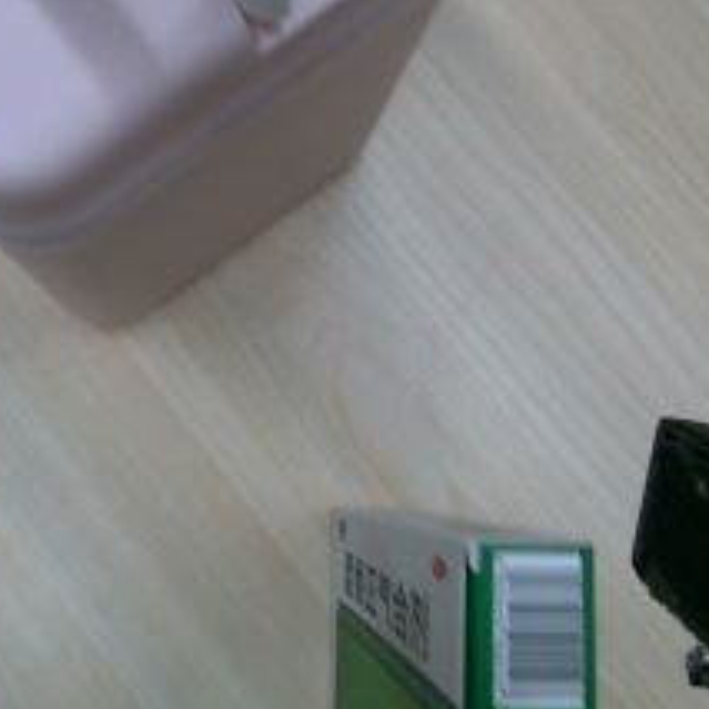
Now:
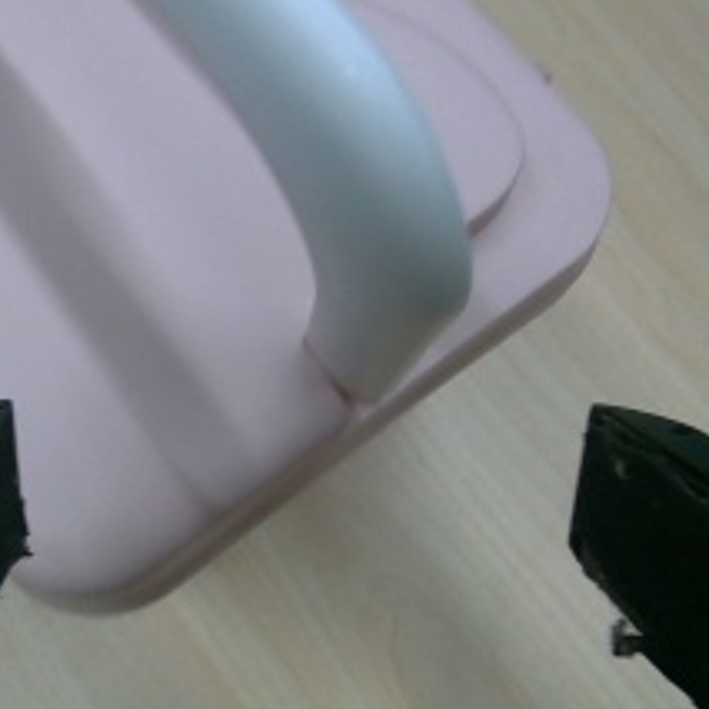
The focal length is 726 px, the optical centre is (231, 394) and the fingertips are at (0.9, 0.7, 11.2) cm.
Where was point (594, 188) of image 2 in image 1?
out of view
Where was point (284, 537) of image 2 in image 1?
[233, 290]
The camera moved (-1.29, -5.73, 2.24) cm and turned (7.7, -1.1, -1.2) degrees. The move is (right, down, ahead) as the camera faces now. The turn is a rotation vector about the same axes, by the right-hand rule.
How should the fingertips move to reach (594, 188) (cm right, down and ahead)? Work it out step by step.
Match in image 1: out of view, so can't triangulate
Estimated depth ≈ 15.1 cm
Right of the camera = (x − centre x) × depth ÷ focal length = (594 − 231) × 15.1 ÷ 726 = 7.5 cm
Down from the camera = (y − centre y) × depth ÷ focal length = (188 − 394) × 15.1 ÷ 726 = -4.3 cm
Offset = (right, down, depth) − fingertips = (7.5, -4.3, 15.1) − (0.9, 0.7, 11.2) = (6.6, -5.0, 3.9) cm
Would the fingertips close on that exact spot? no
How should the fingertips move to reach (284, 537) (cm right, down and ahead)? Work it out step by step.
Match in image 1: (233, 290)
Lens distortion: small
Corrected for the turn = (233, 290) rotated by (-7.7, 1.1, 1.2) degrees = (248, 388)
Disparity in y = 388 − 537 = -149 px
Pixels from centre = 388 − 394 = -6 px
Depth = (focal length × move down − pixels from centre × move ahead) ÷ disparity = (726 × (-5.73) − (-6) × 2.24) ÷ (-149) = (-4159.98 − (-13.44)) ÷ (-149) = -4146.54 ÷ (-149) = 27.8 cm
Right of the camera = (x − centre x) × depth ÷ focal length = (284 − 231) × 27.8 ÷ 726 = 2.0 cm
Down from the camera = (y − centre y) × depth ÷ focal length = (537 − 394) × 27.8 ÷ 726 = 5.5 cm
Offset = (right, down, depth) − fingertips = (2.0, 5.5, 27.8) − (0.9, 0.7, 11.2) = (1.1, 4.8, 16.6) cm
Would the fingertips close on that exact spot? no
